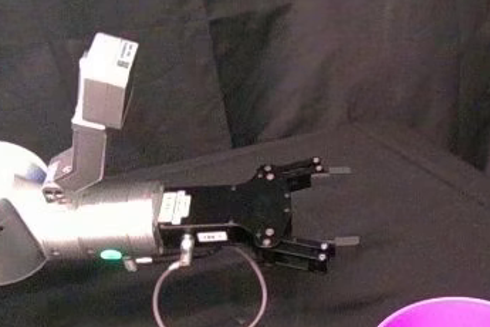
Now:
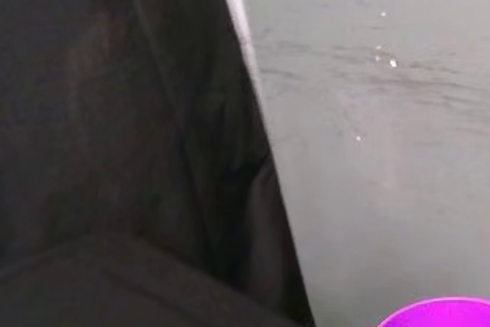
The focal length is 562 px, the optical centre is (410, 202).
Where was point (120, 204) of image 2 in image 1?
[401, 100]
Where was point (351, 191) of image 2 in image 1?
out of view
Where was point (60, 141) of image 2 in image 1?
[374, 41]
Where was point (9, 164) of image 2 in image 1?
[338, 52]
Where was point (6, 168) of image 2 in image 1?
[335, 55]
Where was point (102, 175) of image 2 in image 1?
[395, 74]
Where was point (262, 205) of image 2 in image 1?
out of view
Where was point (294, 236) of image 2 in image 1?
out of view
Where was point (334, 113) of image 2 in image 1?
out of view
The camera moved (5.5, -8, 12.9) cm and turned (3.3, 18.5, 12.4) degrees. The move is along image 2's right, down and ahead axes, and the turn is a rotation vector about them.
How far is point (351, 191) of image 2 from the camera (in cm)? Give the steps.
Same point in image 1: out of view, so can't triangulate
Depth by eye ~ 85.1 cm
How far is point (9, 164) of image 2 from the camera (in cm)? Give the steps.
Same point in image 1: (338, 52)
Lens distortion: too large to triangulate
Depth by eye ~ 65.9 cm
